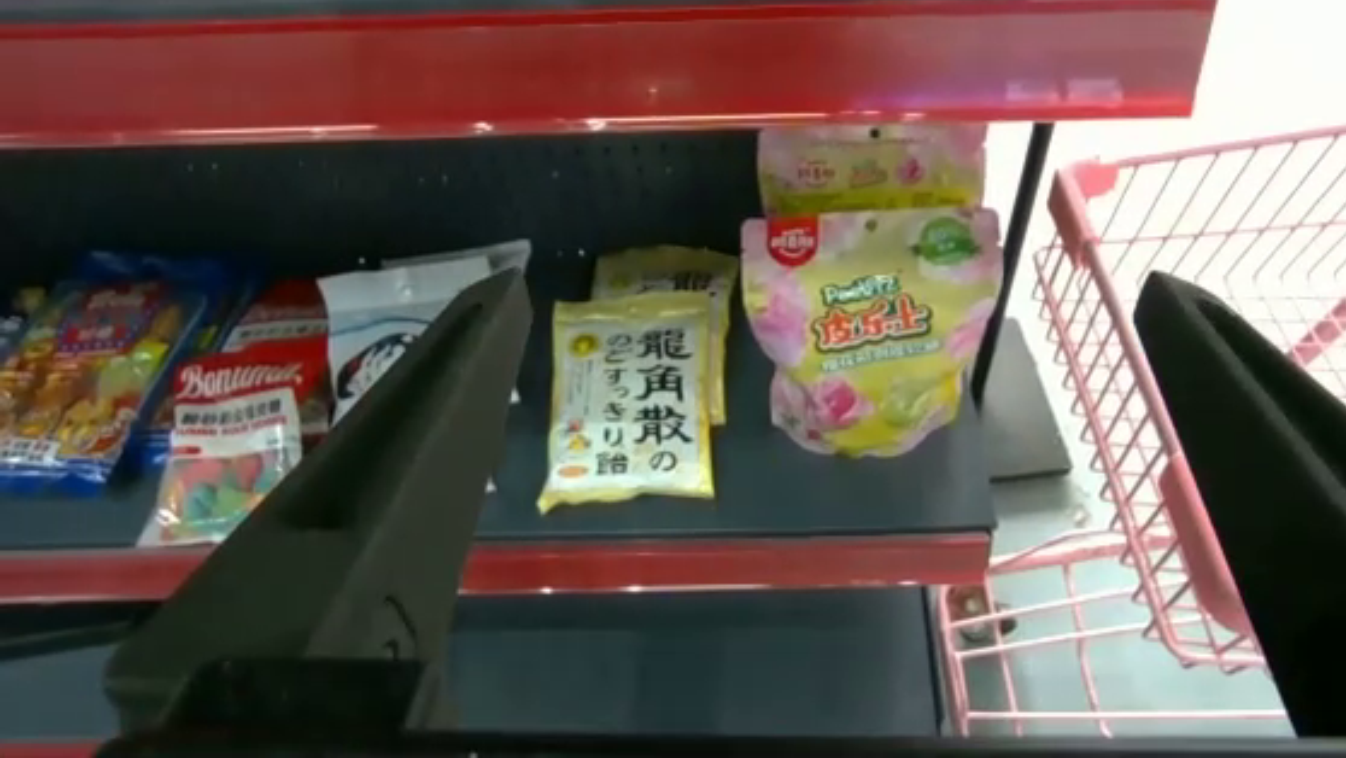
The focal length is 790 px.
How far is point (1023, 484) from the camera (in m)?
1.200
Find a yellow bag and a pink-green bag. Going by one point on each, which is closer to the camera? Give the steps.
Yellow bag: pixel (633, 401), depth ≈ 62.6 cm
Pink-green bag: pixel (874, 312), depth ≈ 53.0 cm
Compare the depths: 53.0 < 62.6
Answer: pink-green bag
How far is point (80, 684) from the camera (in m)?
0.916
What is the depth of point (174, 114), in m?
0.270
